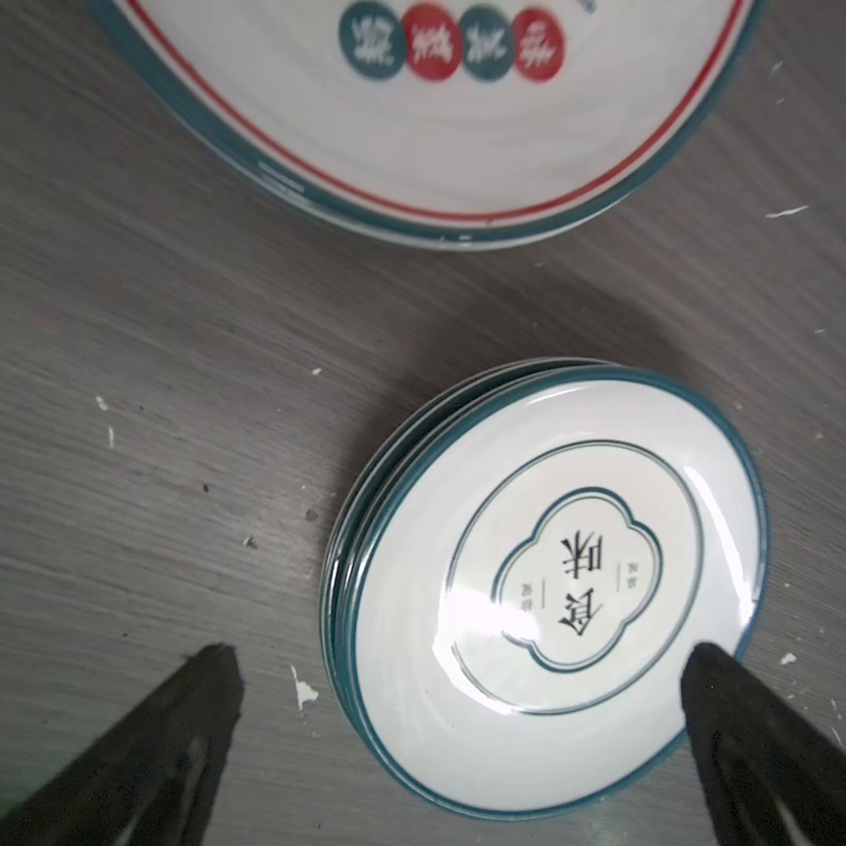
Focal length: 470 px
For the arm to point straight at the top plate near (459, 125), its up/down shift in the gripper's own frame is 9.4 centimeters up.
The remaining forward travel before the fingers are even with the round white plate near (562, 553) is 7.2 centimeters.
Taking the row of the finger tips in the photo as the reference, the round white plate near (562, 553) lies above it.
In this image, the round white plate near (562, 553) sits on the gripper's right.
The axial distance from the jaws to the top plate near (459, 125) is 8.9 centimeters.
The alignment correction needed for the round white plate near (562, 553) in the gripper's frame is 4.2 centimeters right and 3.7 centimeters down.
